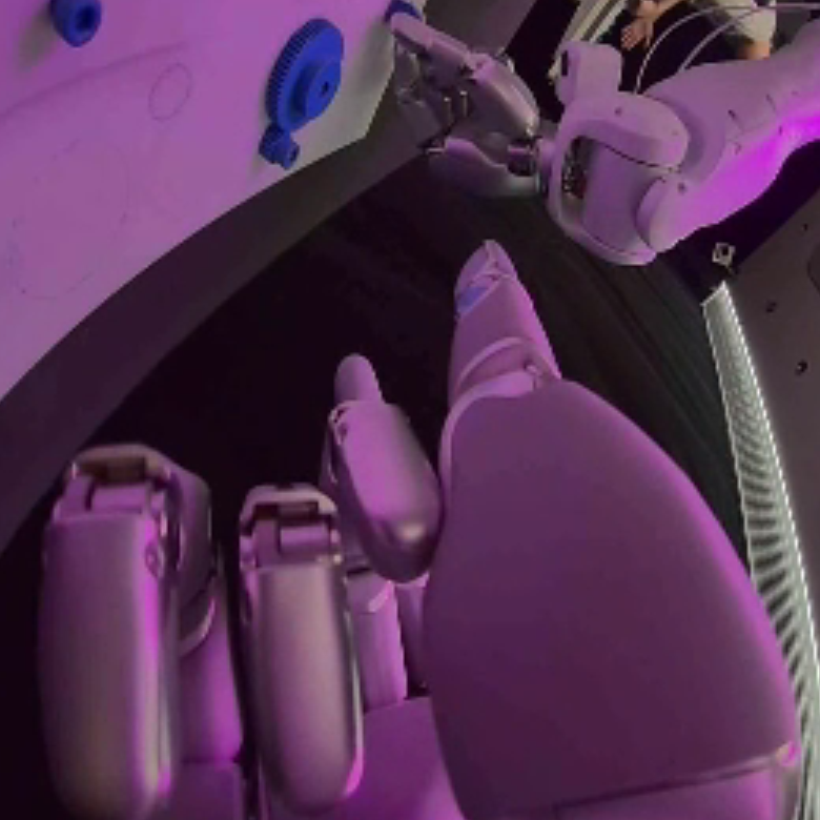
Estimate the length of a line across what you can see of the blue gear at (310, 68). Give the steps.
Actual span ~ 5.9 cm
Opposite edges: (281, 128), (332, 27)
Span in pixels = sqrt((332 - 281)**2 + (128 - 27)**2) = 113 px
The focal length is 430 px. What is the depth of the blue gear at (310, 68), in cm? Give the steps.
Distance from the camera = focal length * actual span / span in pixels = 430 * 5.9 / 113 = 22.5 cm
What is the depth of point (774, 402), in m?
1.757
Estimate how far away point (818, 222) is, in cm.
190.5
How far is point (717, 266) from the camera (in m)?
2.347
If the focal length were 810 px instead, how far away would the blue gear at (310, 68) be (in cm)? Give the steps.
Distance from the camera = focal length * actual span / span in pixels = 810 * 5.9 / 113 = 42.3 cm
